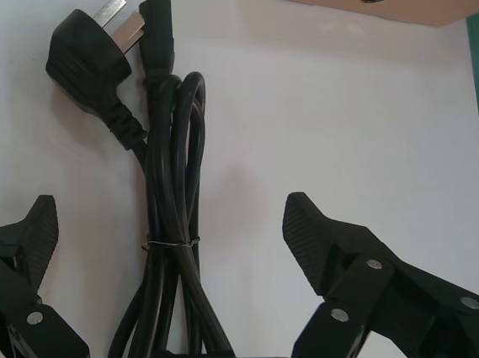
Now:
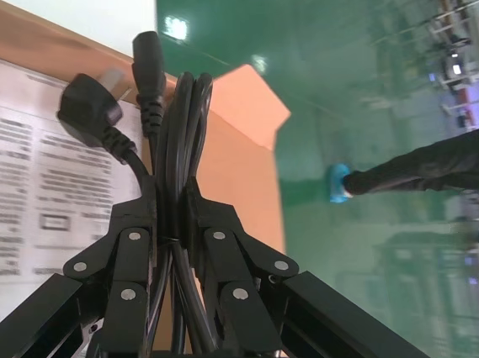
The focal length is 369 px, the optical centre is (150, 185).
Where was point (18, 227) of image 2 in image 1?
out of view
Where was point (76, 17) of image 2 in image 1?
out of view
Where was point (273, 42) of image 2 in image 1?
out of view
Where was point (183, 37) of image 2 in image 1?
out of view
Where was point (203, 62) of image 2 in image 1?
out of view
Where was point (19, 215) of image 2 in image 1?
out of view
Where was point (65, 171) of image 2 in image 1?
out of view
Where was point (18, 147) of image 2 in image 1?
out of view
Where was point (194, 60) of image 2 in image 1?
out of view
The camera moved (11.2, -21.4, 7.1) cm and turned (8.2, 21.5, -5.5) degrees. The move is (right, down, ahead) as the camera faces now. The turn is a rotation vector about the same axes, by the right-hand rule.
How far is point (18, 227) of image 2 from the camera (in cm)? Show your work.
Same point in image 1: out of view, so can't triangulate
Depth ≈ 23.9 cm
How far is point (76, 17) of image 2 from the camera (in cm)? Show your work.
Same point in image 1: out of view, so can't triangulate
Depth ≈ 30.3 cm
